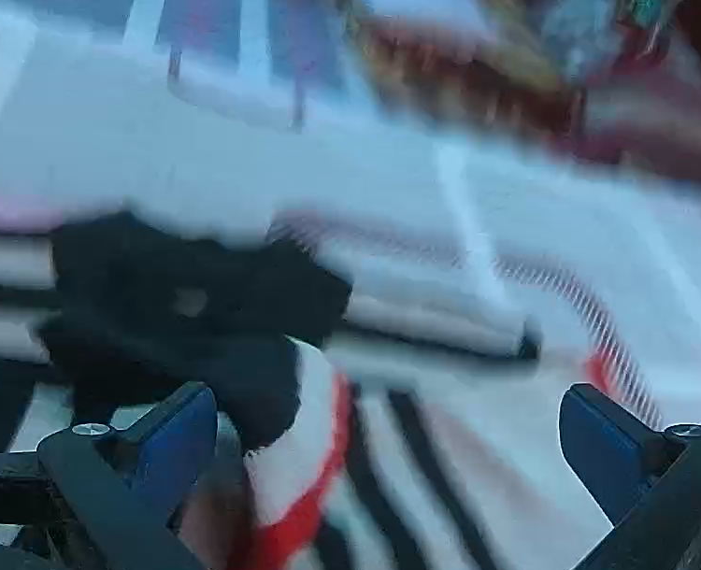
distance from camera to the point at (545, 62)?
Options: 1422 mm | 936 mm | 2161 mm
1422 mm
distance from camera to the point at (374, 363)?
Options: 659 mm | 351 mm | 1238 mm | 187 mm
351 mm
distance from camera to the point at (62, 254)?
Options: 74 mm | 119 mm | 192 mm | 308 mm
308 mm
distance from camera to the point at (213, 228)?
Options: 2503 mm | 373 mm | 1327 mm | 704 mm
373 mm
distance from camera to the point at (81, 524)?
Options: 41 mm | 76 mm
76 mm
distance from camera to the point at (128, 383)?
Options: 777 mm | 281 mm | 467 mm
281 mm
